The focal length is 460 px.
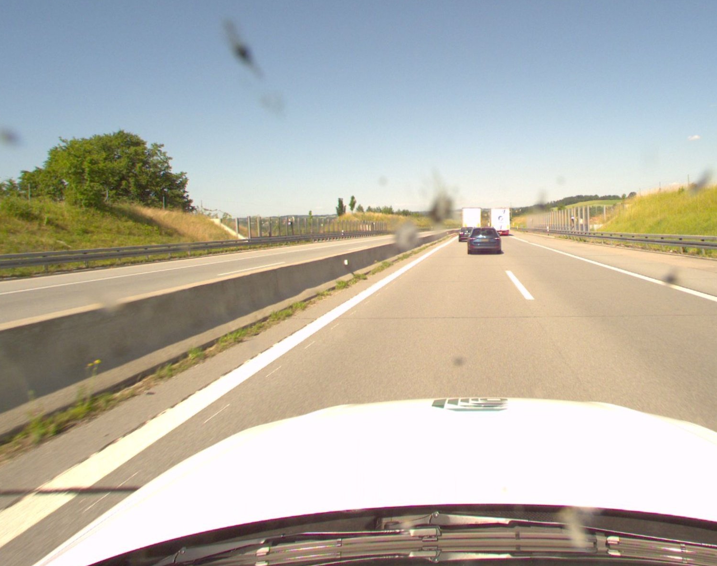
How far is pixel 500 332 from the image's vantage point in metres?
6.35

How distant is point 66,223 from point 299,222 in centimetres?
2602

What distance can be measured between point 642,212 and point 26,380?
38565 millimetres

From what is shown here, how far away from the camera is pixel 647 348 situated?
16.7 ft

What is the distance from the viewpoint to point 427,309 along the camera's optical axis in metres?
8.39

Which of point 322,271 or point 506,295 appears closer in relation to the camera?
point 506,295

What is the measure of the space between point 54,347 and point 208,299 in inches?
93.0

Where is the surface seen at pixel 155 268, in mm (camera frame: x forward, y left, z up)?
(23277, 8616, 816)

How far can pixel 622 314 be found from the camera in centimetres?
696

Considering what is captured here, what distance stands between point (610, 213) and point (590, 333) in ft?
143

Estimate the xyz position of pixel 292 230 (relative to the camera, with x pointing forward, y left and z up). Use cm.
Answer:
(5118, 638, 565)

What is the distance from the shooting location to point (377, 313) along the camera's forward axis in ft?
27.4

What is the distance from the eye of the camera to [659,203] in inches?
1246

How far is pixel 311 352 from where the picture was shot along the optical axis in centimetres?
607

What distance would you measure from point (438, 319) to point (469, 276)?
634 cm

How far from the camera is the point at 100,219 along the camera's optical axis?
31.3m

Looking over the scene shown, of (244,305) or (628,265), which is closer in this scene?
(244,305)

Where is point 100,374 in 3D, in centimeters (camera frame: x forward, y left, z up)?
(508, 228, -78)

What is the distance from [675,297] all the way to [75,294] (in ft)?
49.7

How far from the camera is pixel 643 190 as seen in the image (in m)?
38.9

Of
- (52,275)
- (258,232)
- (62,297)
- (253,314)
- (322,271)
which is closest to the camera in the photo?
(253,314)

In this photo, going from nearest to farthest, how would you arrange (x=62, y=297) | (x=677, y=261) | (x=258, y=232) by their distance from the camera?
(x=62, y=297)
(x=677, y=261)
(x=258, y=232)

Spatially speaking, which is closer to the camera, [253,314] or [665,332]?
[665,332]
